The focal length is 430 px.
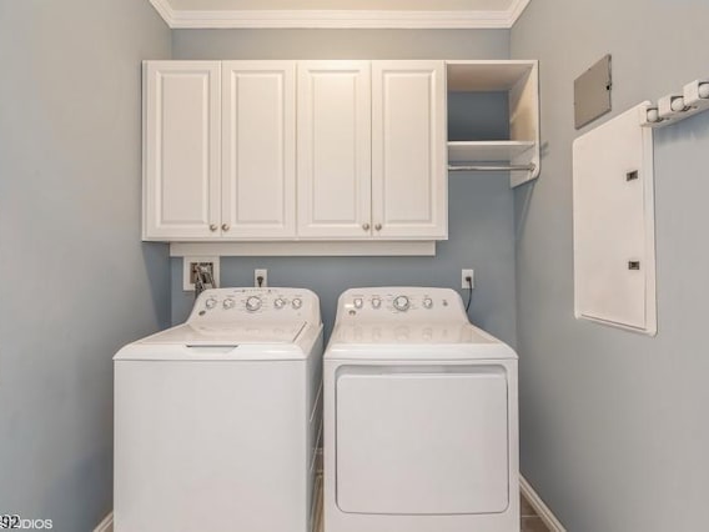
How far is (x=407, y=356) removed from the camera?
1496 millimetres

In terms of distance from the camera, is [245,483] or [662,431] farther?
[245,483]

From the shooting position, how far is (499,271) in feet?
7.91

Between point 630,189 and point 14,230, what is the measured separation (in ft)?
6.10

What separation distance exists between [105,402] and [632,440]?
1946 millimetres

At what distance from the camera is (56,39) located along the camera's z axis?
146 cm

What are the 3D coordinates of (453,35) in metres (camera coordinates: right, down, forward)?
(0.55, -1.27, 2.38)

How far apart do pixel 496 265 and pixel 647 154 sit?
1.22m

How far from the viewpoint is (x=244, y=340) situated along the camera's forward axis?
1.53 m

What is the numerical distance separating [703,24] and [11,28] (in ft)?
6.14

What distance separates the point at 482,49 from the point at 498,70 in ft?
1.08

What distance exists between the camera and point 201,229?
2.08 metres

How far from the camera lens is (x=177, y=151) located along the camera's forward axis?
207 cm

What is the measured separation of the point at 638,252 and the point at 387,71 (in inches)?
53.7

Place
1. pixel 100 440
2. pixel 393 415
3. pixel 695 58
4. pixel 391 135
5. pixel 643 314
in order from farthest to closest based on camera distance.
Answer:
pixel 391 135, pixel 100 440, pixel 393 415, pixel 643 314, pixel 695 58

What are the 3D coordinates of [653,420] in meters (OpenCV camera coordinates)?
(0.86, 0.44, 1.25)

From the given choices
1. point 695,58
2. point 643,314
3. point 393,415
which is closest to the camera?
point 695,58

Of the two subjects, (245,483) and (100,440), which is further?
(100,440)

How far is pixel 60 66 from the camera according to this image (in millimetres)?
1483

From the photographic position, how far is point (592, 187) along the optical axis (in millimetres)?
1518

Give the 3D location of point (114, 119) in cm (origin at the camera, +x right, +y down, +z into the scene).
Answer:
(-103, -63, 184)

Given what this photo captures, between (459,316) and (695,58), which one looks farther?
(459,316)

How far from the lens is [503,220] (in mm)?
2413
